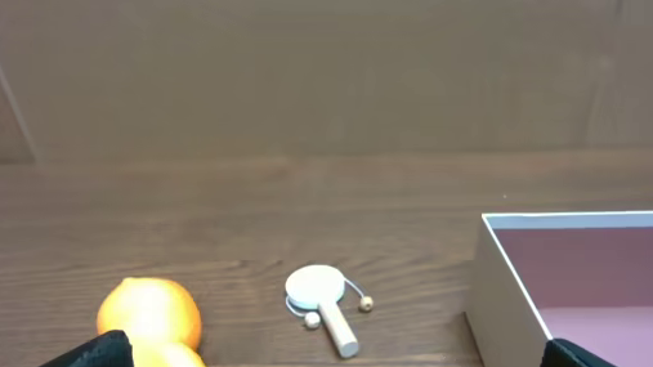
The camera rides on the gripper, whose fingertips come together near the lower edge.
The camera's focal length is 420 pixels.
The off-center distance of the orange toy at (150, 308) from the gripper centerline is 12 cm left.
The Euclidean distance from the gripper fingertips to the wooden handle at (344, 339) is 21 cm.
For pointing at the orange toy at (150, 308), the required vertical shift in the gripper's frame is down.
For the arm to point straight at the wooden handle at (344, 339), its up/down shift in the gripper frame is 14 cm down.
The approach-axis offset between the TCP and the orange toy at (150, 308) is 14 cm.
